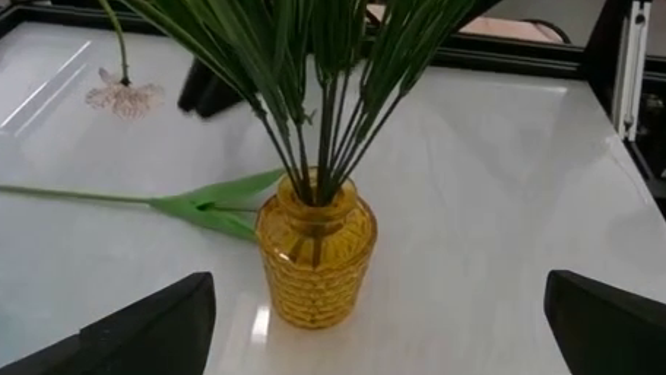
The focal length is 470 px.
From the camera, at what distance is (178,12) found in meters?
0.155

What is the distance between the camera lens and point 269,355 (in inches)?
11.92

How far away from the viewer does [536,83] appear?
60.7cm

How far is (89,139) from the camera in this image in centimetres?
45.9

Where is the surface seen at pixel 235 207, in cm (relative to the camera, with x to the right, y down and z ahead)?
(-8.1, 1.8, 39.8)

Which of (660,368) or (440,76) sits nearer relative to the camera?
(660,368)

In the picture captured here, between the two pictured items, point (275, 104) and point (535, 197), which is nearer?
point (275, 104)

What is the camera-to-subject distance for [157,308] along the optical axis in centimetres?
8.2

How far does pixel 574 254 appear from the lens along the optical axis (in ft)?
1.277

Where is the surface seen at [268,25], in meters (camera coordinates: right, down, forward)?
(-0.022, -0.055, 0.165)

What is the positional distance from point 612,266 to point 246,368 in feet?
0.992

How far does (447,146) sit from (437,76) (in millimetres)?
148

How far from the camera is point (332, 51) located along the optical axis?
19.9cm

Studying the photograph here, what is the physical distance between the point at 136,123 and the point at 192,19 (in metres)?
0.361

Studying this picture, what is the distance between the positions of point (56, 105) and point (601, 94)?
624 mm

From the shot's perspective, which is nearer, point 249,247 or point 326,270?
point 326,270

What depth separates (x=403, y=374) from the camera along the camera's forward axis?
298 millimetres

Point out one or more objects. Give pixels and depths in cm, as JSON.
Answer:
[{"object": "yellow vase", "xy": [313, 256], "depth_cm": 27.5}]
